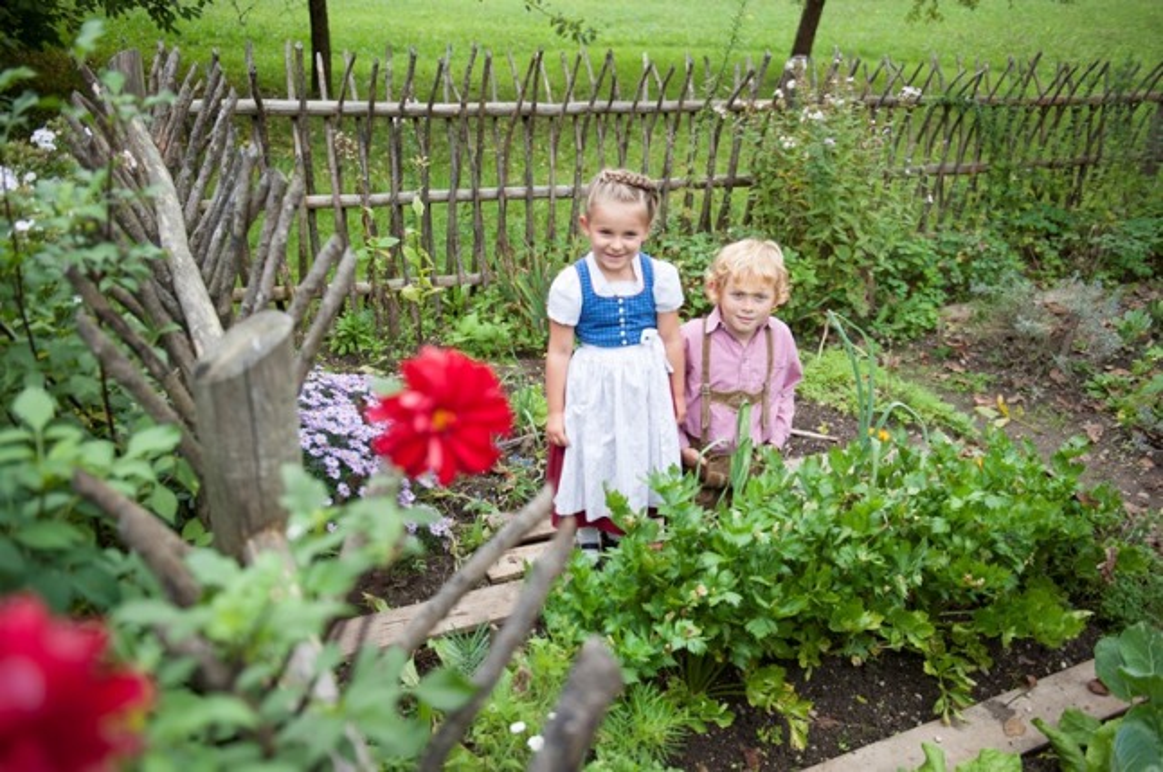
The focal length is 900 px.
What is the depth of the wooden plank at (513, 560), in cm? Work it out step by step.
Edge pixels: (492, 583), (537, 542)
Real span ≈ 21.5 cm
Apparent span = √((537 − 492)² + (583 − 542)²) = 61 px
Distance = focal length × real span / apparent span = 900 × 21.5 / 61 = 317.2 cm
